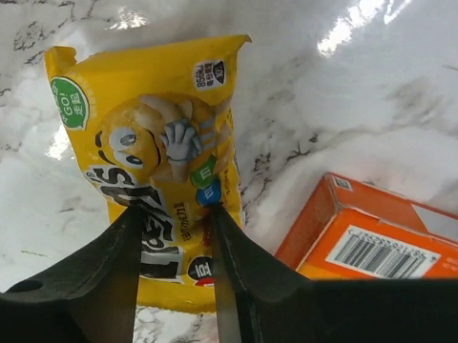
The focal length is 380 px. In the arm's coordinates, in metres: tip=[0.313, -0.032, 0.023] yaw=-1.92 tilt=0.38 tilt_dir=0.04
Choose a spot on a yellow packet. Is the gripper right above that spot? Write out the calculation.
Yellow packet: at (147, 119)
Spot straight below the gripper: (176, 216)
Offset right in the image ≈ -0.003 m
Offset up in the image ≈ 0.050 m
Image right, in the arm's axes = (cos(yaw), sin(yaw)) = (cos(-1.92), sin(-1.92)) = (-0.342, -0.940)
Image up, in the arm's axes = (-sin(yaw), cos(yaw)) = (0.940, -0.342)
Move = offset right × image right + offset up × image up = -0.003 × (-0.342, -0.940) + 0.050 × (0.940, -0.342) = (0.048, -0.014) m
Goal = tip + move = (0.313, -0.032) + (0.048, -0.014) = (0.361, -0.046) m
Length of the move = √(0.048² + (-0.014)²) = 0.050 m
Lined up (within 0.02 m)? 0.050 ≥ 0.02, so no
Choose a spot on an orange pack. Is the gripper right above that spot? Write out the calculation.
Orange pack: at (357, 231)
Spot straight below the gripper: (176, 216)
Offset right in the image ≈ 0.065 m
Offset up in the image ≈ 0.008 m, ignoring height (the point only appears below the landing spot because of the viewpoint)
Image right, in the arm's axes = (cos(yaw), sin(yaw)) = (cos(-1.92), sin(-1.92)) = (-0.342, -0.940)
Image up, in the arm's axes = (-sin(yaw), cos(yaw)) = (0.940, -0.342)
Move = offset right × image right + offset up × image up = 0.065 × (-0.342, -0.940) + 0.008 × (0.940, -0.342) = (-0.015, -0.064) m
Goal = tip + move = (0.313, -0.032) + (-0.015, -0.064) = (0.298, -0.096) m
Length of the move = √((-0.015)² + (-0.064)²) = 0.066 m
Lined up (within 0.02 m)? 0.066 ≥ 0.02, so no
